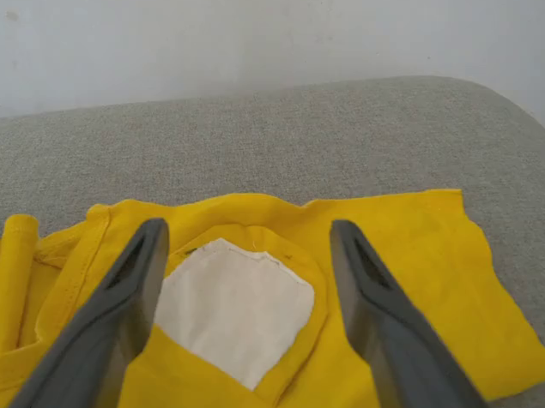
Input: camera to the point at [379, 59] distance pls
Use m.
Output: 0.456 metres
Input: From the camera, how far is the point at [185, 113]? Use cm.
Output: 32.7 centimetres
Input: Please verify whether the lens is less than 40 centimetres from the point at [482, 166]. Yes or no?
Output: yes
